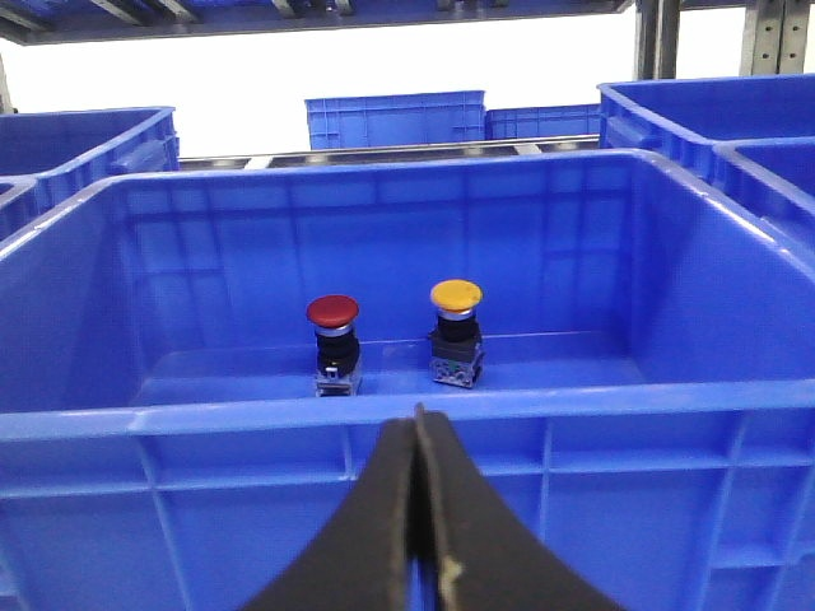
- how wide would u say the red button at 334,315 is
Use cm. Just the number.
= 3.8
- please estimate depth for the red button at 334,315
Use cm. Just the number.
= 45.8
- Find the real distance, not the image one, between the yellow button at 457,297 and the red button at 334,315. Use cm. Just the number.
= 9.2
